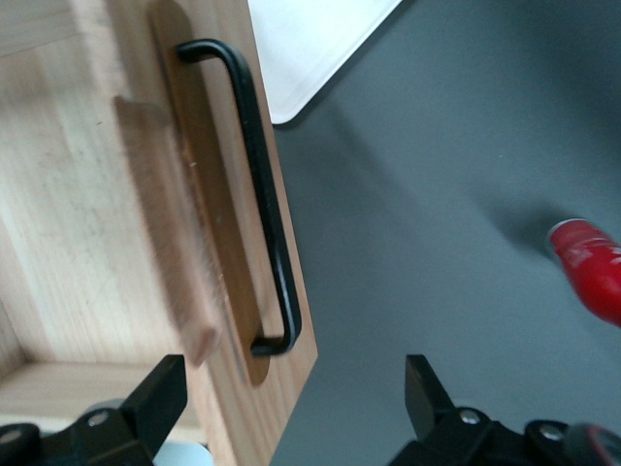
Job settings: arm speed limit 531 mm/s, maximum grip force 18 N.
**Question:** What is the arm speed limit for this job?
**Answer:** 531 mm/s

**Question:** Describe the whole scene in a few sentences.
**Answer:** On the left is a piece of pale wooden furniture with a curved black pull on its front. To the right is a plain grey surface with a shiny red object at the edge and part of a white item at the top. Two black gripper fingers reach in from the bottom.

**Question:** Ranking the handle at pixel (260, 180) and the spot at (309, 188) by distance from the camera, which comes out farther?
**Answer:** spot at (309, 188)

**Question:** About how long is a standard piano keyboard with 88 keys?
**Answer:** About 1.2 metres

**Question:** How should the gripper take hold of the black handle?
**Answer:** Close the fingers around the middle of the bar and pull gently and steadily.

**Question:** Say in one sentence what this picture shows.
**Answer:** A close view from a gripper camera shows light wooden furniture with a black bar on it, next to a grey surface with a red object lying on it.

